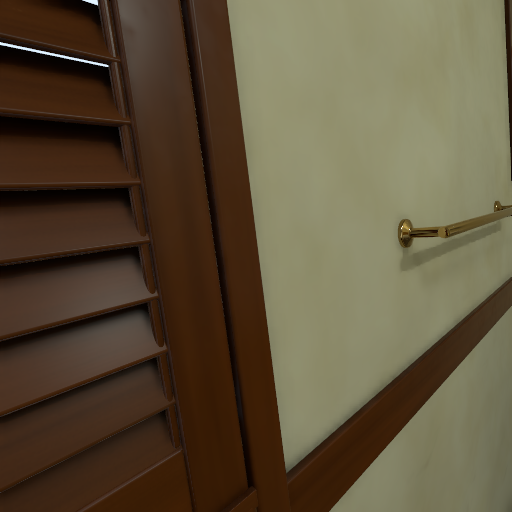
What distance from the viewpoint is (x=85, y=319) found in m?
0.22

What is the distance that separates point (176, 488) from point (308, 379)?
0.577ft

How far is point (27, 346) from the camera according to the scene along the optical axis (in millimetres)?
200

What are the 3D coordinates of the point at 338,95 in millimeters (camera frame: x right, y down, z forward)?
(105, -205, 409)

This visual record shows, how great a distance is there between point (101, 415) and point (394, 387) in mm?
418

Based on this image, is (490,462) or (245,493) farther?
(490,462)

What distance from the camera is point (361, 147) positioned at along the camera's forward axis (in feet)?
1.46

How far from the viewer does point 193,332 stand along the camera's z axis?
0.848ft

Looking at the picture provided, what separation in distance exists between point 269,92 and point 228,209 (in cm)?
14.6

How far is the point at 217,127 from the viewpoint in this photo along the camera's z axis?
26.7cm

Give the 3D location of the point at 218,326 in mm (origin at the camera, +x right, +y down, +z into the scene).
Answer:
(-32, 60, 274)

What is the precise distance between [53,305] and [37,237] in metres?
0.04

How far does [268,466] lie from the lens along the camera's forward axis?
0.30 metres

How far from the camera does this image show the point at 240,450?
0.29m

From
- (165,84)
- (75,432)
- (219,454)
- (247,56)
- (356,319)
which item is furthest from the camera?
(356,319)

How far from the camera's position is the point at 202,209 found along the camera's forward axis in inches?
10.40

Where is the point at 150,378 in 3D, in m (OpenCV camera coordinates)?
(-0.081, 0.095, 0.247)

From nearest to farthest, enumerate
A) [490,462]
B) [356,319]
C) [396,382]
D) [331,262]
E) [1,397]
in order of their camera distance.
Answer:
[1,397]
[331,262]
[356,319]
[396,382]
[490,462]

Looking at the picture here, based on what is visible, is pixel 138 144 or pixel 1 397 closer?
pixel 1 397

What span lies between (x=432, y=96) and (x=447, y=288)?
37.6 cm

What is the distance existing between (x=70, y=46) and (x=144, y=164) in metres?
0.08

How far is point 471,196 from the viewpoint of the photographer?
0.76 m

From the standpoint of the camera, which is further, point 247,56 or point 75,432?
point 247,56
